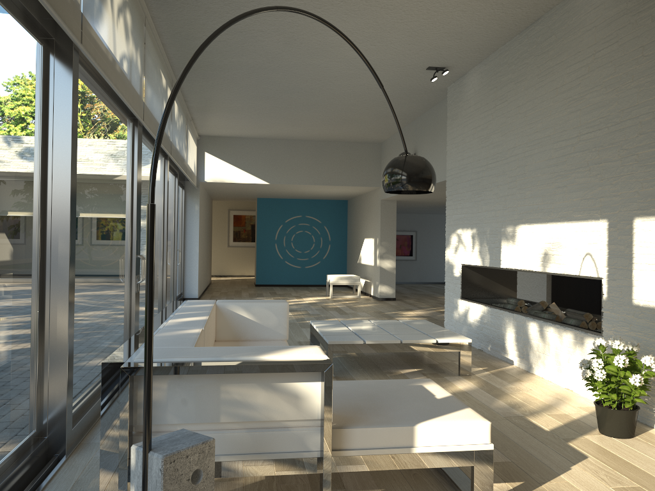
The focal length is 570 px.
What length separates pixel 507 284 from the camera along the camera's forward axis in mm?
6585

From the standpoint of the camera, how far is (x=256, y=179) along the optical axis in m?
10.6

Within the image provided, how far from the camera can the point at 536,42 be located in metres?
4.90

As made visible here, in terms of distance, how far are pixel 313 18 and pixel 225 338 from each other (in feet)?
8.33

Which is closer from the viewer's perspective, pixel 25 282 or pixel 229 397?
pixel 229 397

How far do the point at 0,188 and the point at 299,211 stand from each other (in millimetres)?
11872

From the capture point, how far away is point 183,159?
8114 mm

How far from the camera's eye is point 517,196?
5204 millimetres

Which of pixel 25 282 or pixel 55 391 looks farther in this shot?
pixel 55 391

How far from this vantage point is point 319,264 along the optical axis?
561 inches

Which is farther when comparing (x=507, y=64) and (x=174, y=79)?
(x=174, y=79)

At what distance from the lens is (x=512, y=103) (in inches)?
209

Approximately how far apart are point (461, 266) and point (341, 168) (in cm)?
482

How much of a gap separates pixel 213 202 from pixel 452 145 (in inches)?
470

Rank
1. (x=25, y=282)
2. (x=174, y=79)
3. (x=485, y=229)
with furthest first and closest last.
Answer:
(x=174, y=79) → (x=485, y=229) → (x=25, y=282)

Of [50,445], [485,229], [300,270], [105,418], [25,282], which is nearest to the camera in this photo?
[105,418]

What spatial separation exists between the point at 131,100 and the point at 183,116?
388cm

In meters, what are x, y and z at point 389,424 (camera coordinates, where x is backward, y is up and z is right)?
(-2.29, -0.75, 0.25)

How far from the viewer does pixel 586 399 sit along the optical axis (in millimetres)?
4062

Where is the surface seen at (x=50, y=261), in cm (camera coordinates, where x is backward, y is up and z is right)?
(-284, -12, -139)

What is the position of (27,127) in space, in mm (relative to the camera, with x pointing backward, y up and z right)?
(-2630, 513, -1389)

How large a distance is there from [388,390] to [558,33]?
132 inches

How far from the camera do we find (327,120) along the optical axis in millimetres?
9019
